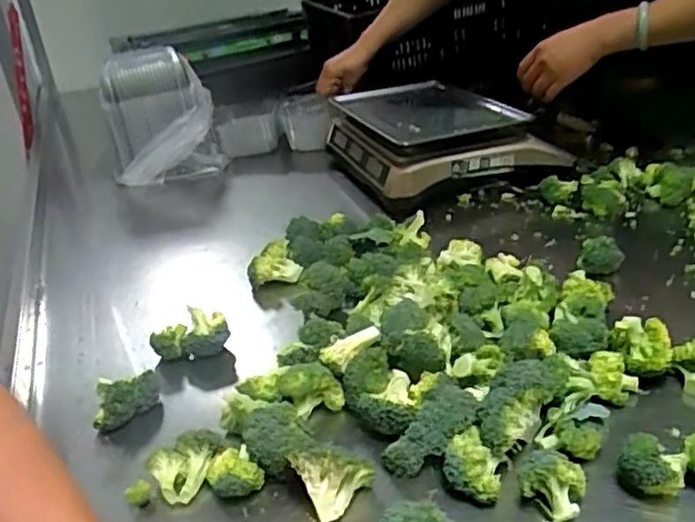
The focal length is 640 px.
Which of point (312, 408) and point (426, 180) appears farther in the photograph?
point (426, 180)

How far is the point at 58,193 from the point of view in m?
1.605

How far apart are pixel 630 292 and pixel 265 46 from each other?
47.05 inches

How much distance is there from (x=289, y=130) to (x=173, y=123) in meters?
0.217

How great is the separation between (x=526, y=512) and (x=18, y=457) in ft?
1.217

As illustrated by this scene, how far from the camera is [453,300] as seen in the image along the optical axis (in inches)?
26.42

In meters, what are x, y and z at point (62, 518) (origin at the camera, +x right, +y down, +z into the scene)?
(-0.142, 0.128, 0.320)

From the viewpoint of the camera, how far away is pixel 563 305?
2.186 ft

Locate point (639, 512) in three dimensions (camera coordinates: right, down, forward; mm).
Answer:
(224, 193, 494)

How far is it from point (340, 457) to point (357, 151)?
26.27 inches

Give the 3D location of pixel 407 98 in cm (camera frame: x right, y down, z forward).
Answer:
(10.6, -29.0, 114.5)

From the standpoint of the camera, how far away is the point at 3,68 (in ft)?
4.711

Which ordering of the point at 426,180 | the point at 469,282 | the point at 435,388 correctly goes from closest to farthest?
the point at 435,388 < the point at 469,282 < the point at 426,180

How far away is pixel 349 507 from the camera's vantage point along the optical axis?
50.4 centimetres

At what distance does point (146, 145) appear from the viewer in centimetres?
115.5

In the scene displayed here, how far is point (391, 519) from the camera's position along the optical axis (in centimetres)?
44.7

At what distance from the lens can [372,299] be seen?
740 millimetres

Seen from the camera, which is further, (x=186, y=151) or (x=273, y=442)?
(x=186, y=151)

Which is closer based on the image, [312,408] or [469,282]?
[312,408]

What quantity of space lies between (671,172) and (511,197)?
22.5 cm

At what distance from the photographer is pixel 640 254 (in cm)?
81.0

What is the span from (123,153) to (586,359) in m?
0.887

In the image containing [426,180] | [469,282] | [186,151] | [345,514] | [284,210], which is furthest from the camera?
[186,151]
